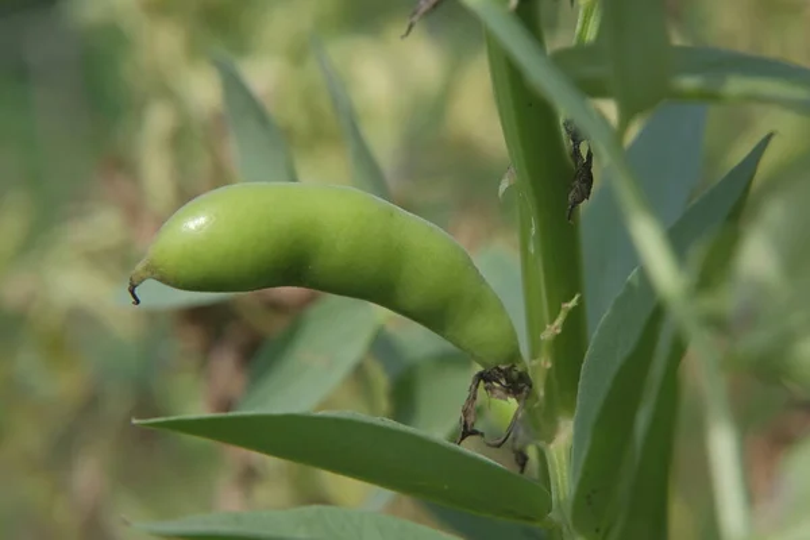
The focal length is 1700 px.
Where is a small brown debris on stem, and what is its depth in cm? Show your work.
Position in the image: (579, 169)
Edges: (570, 220), (573, 122)
Size in the image = sqrt((573 - 570)**2 + (220 - 122)**2) = 98 px
Actual size ~ 2.0 cm
Distance from the camera = focal length * actual size / size in the image = 1700 * 2.0 / 98 = 34.7 cm
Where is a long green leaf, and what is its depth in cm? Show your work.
Position in the image: (378, 458)
Edges: (143, 421), (548, 498)
Size in the image = sqrt((548 - 143)**2 + (498 - 421)**2) = 412 px
Actual size ~ 8.0 cm
Distance from the camera = focal length * actual size / size in the image = 1700 * 8.0 / 412 = 33.0 cm
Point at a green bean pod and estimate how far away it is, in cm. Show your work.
Position in the image: (332, 258)
Edges: (168, 220), (502, 304)
Size in the image = sqrt((502 - 168)**2 + (304 - 220)**2) = 344 px
Actual size ~ 6.9 cm
Distance from the camera = focal length * actual size / size in the image = 1700 * 6.9 / 344 = 34.1 cm
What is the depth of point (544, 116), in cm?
33.7
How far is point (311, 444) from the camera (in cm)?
32.7
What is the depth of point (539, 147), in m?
0.340
